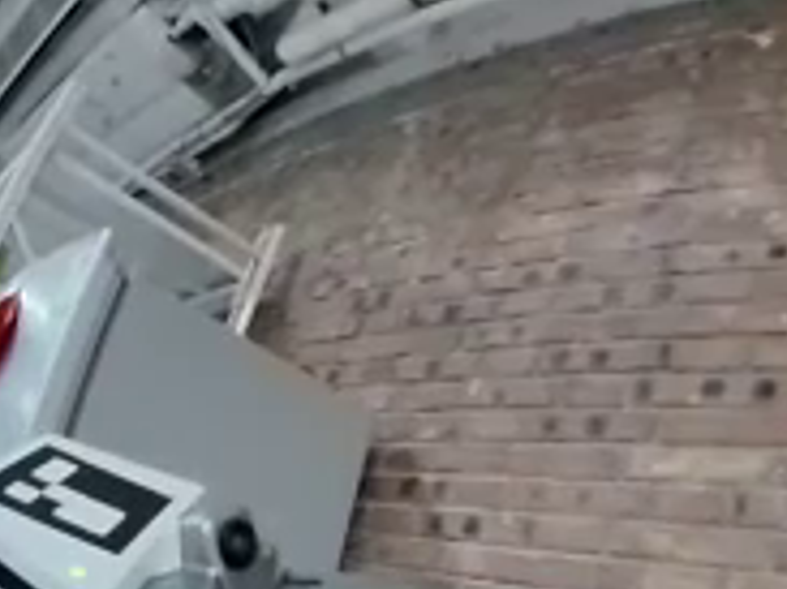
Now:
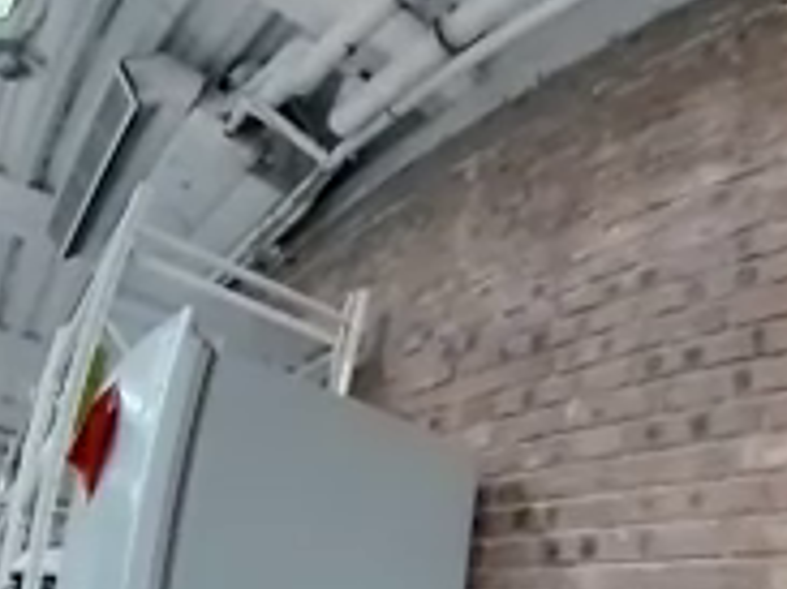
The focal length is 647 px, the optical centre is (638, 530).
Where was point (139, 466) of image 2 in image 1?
[35, 381]
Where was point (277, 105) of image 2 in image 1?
[227, 19]
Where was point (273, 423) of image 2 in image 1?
[177, 357]
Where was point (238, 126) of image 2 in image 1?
[183, 33]
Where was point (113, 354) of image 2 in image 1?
[16, 257]
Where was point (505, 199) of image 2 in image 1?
[441, 163]
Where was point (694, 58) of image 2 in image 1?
[654, 64]
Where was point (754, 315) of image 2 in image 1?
[664, 330]
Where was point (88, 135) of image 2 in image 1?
[26, 12]
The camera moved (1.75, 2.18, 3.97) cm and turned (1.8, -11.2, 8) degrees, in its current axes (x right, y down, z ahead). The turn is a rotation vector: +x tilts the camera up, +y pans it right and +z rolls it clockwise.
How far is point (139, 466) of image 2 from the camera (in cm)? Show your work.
Match in image 1: (35, 381)
Lens distortion: too large to triangulate
Estimated depth: about 67.8 cm
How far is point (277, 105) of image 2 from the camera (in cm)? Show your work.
Match in image 1: (227, 19)
Lens distortion: too large to triangulate
Estimated depth: about 152.2 cm
